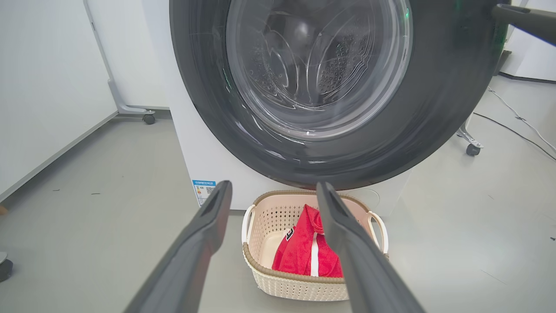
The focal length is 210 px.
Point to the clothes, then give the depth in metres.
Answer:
(304,256), 0.454 metres

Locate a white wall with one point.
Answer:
[43,87]

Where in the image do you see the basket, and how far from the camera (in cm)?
(295, 282), 37.3 cm

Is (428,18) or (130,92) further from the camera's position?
(130,92)

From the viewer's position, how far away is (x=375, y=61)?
39.5 centimetres

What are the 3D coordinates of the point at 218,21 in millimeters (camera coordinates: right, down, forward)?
(-106, -259, 364)

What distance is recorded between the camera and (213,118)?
0.427m

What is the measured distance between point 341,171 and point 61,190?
945mm

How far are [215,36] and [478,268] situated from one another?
0.837m

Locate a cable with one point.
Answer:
(524,120)

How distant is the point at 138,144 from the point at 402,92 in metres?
1.069

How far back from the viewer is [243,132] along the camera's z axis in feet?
1.462

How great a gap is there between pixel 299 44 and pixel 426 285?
62.2 cm

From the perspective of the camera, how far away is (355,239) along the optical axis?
71 mm

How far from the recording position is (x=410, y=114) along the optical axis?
0.387 metres

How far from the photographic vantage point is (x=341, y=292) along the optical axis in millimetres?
393

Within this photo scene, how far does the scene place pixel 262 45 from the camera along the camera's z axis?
0.406 meters

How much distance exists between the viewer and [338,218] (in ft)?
0.261

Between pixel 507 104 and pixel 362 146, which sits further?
pixel 507 104

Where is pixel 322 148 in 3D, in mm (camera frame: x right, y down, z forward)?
(94, -42, 451)

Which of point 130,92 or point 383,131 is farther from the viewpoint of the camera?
point 130,92
